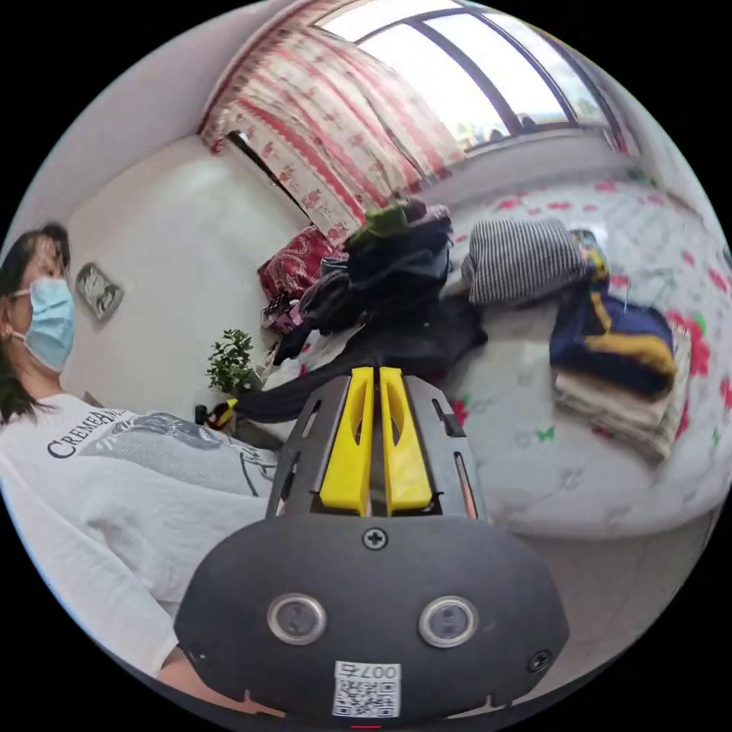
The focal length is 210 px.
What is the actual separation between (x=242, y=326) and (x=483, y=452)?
5.888 feet

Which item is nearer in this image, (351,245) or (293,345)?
(351,245)

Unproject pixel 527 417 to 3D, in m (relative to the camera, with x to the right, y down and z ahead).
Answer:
(0.282, 0.077, 0.312)

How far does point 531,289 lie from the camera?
0.382 metres

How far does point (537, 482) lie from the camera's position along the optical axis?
9.43 inches

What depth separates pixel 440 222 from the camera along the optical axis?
1.574ft

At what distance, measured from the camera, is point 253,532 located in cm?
4.4

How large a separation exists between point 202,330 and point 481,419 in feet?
5.856

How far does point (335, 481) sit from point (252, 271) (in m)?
2.060

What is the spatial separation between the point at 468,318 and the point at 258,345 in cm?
160.4

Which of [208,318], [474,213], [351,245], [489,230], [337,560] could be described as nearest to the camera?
[337,560]

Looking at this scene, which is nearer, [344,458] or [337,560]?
[337,560]

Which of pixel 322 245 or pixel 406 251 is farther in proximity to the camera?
pixel 322 245

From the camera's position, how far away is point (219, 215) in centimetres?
135.1

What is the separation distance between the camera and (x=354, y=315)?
3.159ft

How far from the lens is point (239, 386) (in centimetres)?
105.4

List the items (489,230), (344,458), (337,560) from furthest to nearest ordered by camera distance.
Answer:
(489,230)
(344,458)
(337,560)

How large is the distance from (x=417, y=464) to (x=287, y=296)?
1656 millimetres

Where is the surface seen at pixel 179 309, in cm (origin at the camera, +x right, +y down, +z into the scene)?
(-138.8, -47.8, 117.6)

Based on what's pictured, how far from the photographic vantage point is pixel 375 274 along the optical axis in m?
0.625

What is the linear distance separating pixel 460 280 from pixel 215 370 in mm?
1291

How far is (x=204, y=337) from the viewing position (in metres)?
1.325

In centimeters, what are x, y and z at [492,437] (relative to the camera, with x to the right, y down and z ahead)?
(22.2, 11.3, 33.5)
